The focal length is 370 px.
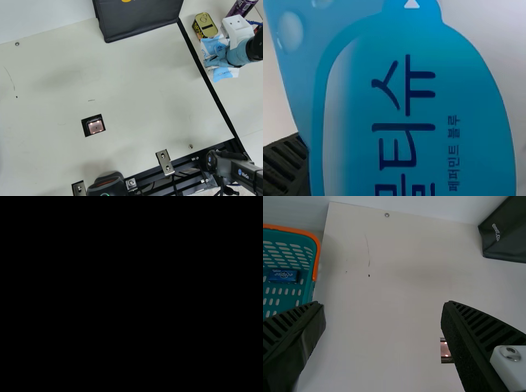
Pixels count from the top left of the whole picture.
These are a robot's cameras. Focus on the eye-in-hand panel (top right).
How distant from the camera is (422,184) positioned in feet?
0.259

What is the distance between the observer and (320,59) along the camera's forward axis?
80mm

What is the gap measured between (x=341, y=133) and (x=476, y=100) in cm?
2.9

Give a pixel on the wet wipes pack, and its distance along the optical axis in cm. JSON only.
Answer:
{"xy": [391, 24], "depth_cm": 7.6}

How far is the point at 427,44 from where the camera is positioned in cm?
7.6

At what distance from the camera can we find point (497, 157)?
0.255 ft

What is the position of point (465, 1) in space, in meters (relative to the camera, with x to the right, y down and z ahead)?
(0.014, -0.020, 0.074)

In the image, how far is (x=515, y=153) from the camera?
0.256ft

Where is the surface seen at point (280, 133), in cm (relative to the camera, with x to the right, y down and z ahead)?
(-6.1, 2.0, 21.7)

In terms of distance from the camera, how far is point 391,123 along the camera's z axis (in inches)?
3.09

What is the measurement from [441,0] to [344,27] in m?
0.020

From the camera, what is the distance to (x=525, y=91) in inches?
3.03

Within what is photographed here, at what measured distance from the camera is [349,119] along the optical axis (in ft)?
0.262

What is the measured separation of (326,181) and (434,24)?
0.132 feet
